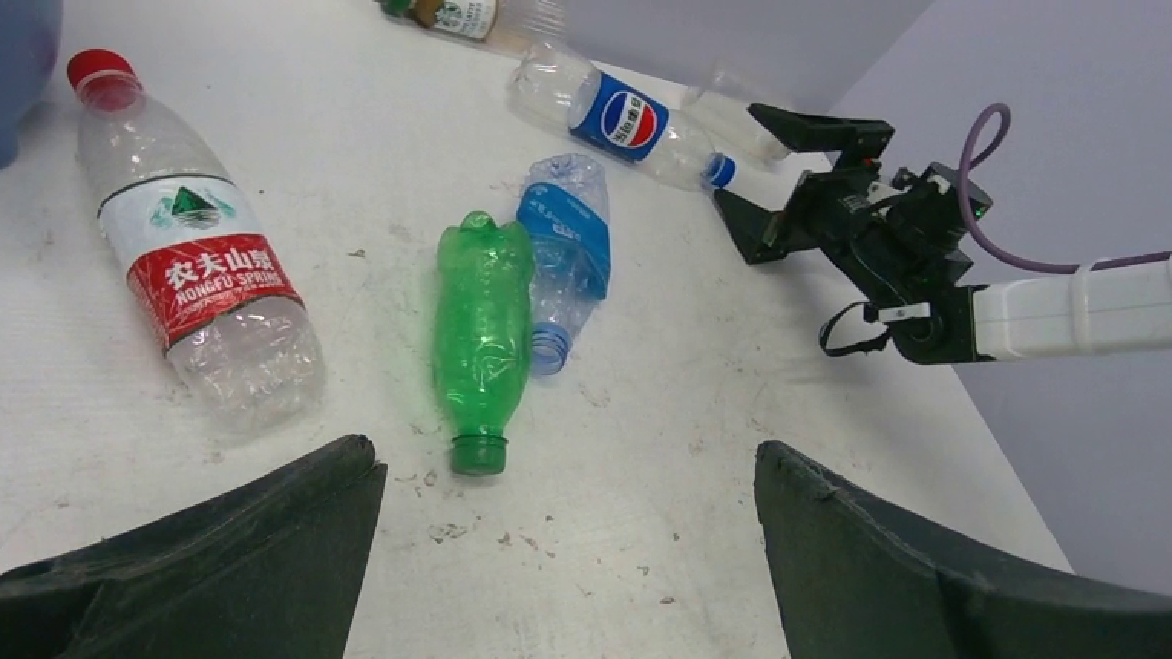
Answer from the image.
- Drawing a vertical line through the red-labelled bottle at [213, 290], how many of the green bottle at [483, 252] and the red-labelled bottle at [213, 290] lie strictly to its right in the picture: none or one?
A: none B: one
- B
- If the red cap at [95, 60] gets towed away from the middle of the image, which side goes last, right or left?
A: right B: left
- A
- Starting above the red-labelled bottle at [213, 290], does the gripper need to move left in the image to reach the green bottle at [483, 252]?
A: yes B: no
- B
